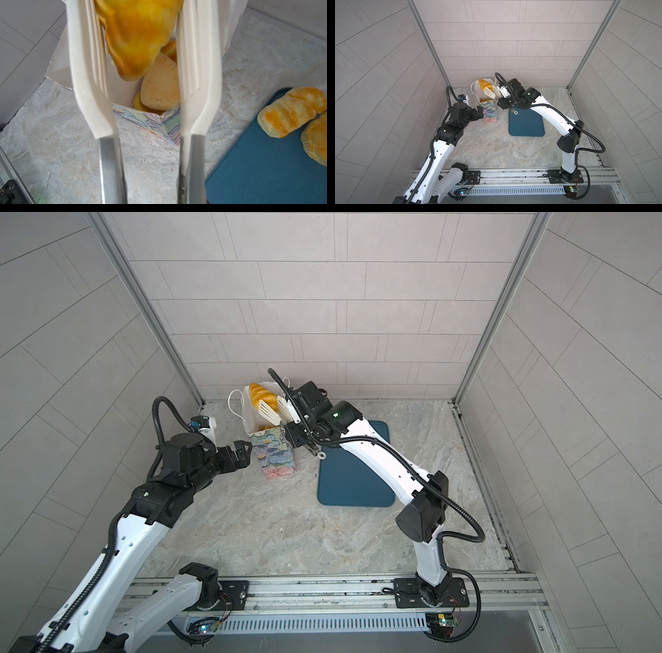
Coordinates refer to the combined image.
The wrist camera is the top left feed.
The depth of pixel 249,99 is 36.2 centimetres.
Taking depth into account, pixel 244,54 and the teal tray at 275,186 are 27.4 centimetres apart.
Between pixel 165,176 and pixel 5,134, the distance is 51.0 centimetres.
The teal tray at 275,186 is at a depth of 30.4 centimetres.
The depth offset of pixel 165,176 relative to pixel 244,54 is -5.2 centimetres.
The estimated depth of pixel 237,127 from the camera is 34.9 centimetres.
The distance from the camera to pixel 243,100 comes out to 36.4 centimetres.
